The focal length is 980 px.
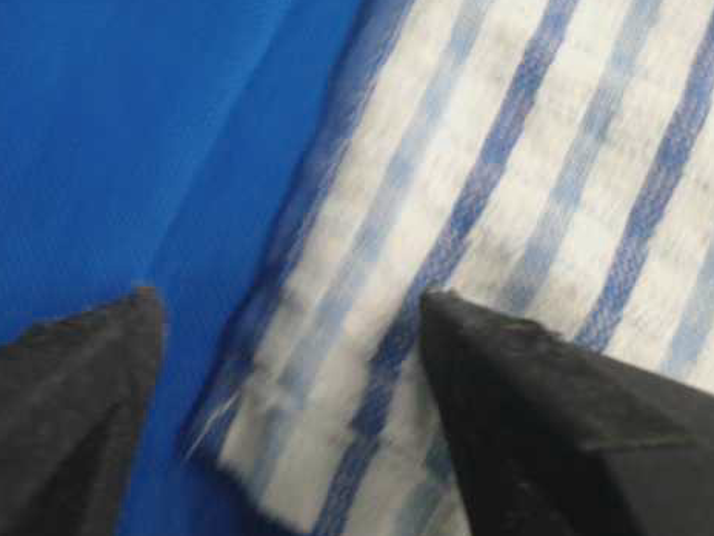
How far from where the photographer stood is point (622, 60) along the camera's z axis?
16.0cm

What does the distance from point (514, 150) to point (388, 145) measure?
20 millimetres

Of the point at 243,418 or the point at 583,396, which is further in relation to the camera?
the point at 243,418

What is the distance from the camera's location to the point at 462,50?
0.156 meters

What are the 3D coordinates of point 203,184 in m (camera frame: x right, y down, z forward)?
(-0.024, -0.013, 0.150)

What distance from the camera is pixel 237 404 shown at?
0.144 m

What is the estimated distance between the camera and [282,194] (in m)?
0.152

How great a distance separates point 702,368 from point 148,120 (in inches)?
3.66

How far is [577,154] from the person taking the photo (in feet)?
0.512

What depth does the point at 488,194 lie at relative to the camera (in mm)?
151

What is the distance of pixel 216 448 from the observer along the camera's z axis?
5.69 inches

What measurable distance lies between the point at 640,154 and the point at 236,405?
7.4 centimetres

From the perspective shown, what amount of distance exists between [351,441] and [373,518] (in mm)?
11

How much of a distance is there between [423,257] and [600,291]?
2.7cm

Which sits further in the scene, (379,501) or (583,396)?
(379,501)

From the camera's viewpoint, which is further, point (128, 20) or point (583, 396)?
point (128, 20)

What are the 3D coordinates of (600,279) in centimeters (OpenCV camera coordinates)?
(3.6, 0.2, 14.9)

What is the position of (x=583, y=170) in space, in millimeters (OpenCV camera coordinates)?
(35, -15, 155)

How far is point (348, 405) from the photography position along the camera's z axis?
0.141 metres

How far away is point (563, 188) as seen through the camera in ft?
0.503
